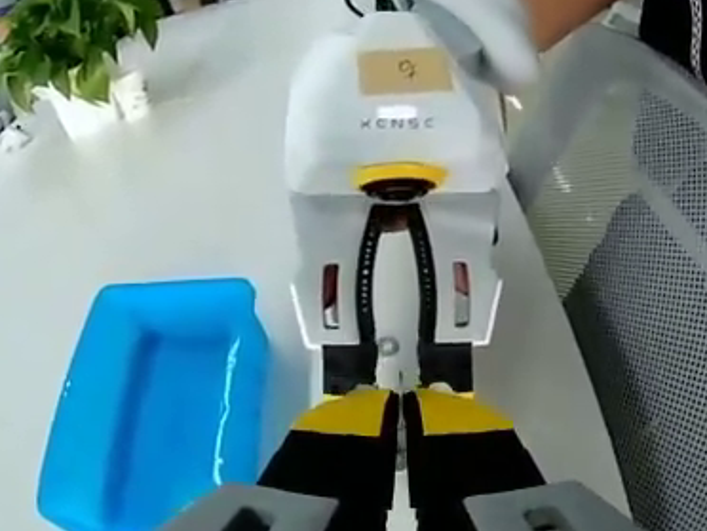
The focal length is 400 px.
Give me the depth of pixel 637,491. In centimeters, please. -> Approximately 16.9 cm
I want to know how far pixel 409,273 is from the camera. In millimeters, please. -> Approximately 287 mm
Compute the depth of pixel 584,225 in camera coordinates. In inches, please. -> Approximately 11.1 in
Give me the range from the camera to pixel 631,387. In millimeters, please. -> Approximately 204 mm
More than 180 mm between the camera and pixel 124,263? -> Yes
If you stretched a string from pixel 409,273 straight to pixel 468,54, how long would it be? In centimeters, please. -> Approximately 20.0 cm
